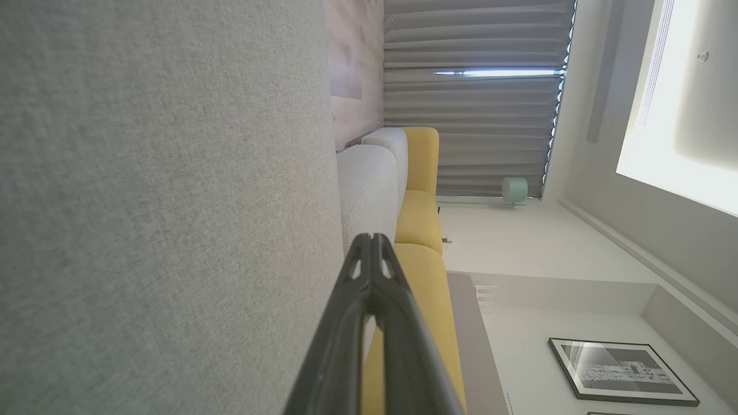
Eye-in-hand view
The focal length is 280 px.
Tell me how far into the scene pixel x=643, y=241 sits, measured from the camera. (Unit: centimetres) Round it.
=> Approx. 221 cm
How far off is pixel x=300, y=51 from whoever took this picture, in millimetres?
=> Approx. 245 mm
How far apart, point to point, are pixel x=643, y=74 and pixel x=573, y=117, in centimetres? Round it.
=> Approx. 84 cm
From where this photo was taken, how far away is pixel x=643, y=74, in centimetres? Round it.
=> Approx. 229 cm
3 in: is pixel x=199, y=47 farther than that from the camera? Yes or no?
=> Yes
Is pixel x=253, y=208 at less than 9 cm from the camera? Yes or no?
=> No
